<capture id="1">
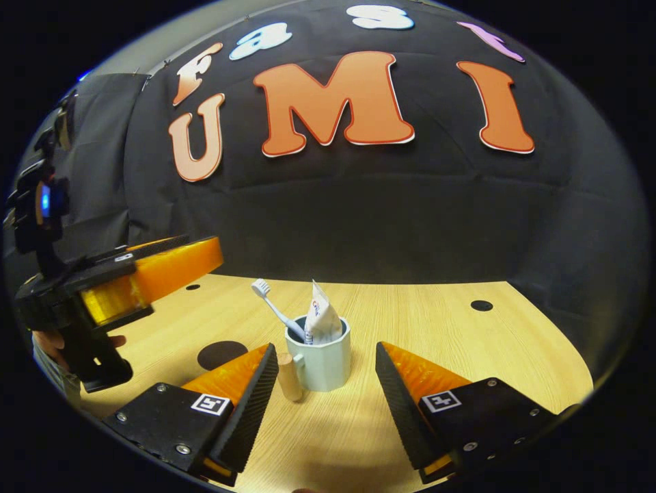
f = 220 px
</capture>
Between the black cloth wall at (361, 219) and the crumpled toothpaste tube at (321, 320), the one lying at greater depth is the black cloth wall.
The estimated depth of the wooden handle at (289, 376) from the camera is 0.16 m.
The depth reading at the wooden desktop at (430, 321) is 0.32 m.
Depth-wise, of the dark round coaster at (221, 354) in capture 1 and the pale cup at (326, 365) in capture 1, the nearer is the pale cup.
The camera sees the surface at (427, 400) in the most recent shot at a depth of 0.06 m.
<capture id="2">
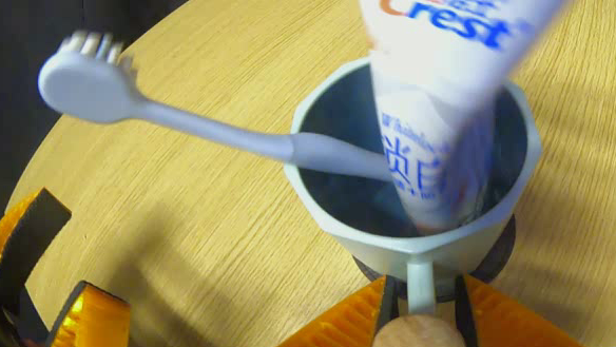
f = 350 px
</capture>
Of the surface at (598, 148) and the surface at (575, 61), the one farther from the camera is the surface at (575, 61).
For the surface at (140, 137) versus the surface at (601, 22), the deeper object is the surface at (140, 137).
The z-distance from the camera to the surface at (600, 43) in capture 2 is 0.17 m.
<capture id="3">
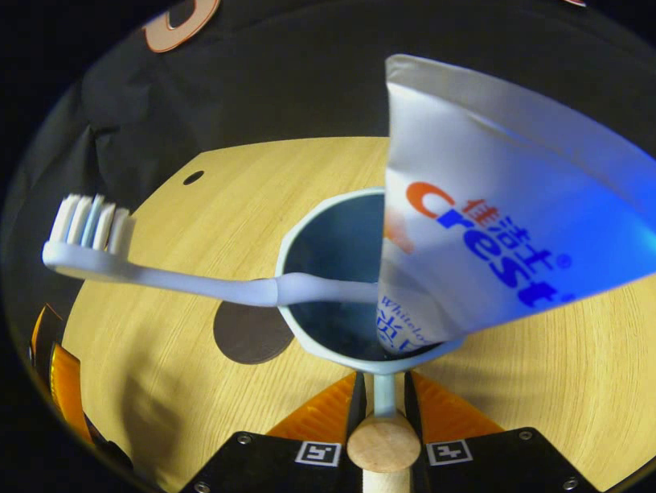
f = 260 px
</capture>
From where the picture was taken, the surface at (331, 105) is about 0.46 m away.
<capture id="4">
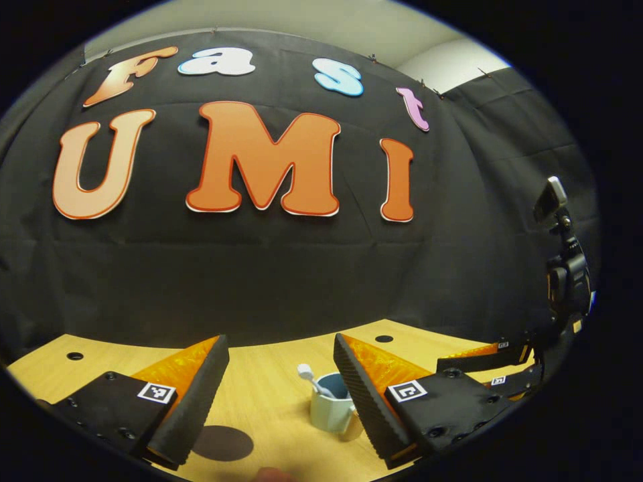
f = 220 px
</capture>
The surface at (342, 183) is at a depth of 0.55 m.
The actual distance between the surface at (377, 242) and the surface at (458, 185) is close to 0.52 m.
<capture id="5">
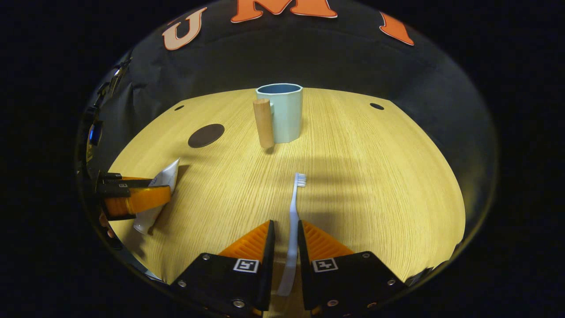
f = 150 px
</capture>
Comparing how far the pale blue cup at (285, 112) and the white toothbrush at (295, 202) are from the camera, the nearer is the white toothbrush.
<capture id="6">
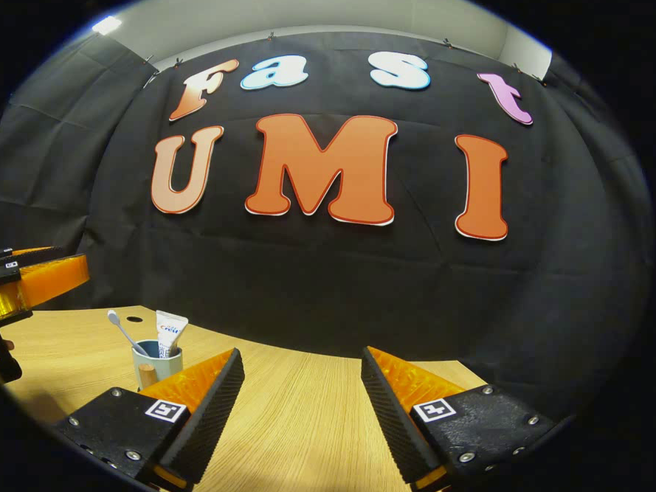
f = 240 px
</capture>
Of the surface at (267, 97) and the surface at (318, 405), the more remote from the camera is the surface at (267, 97).
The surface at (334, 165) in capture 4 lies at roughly 0.54 m from the camera.
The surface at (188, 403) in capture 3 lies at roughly 0.24 m from the camera.
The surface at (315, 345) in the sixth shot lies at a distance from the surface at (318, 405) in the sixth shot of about 0.22 m.
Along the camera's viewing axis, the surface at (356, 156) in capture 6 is 0.45 m out.
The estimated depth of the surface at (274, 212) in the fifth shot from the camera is 0.15 m.
